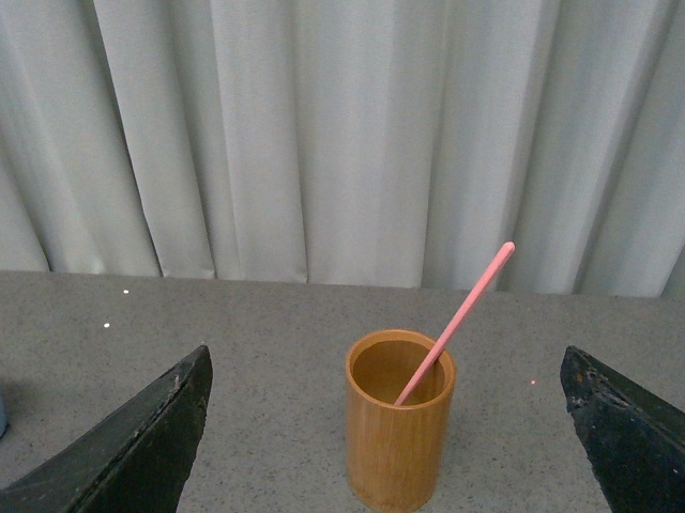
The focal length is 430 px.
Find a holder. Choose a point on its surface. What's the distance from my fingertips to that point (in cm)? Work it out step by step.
Where the fingertips would meet: at (376, 357), depth ≈ 10.0 cm
Holder: at (398, 444), depth ≈ 29.9 cm
Ahead = object depth - fingertip depth = 29.9 - 10.0 = 19.9 cm
Right of the fingertips ≈ 3.1 cm
Down from the fingertips ≈ 10.6 cm
Total distance = √(ahead² + right² + down²) = √(19.9² + 3.1² + 10.6²) = 22.8 cm
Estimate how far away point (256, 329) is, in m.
0.55
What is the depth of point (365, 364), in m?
0.35
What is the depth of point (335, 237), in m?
0.62
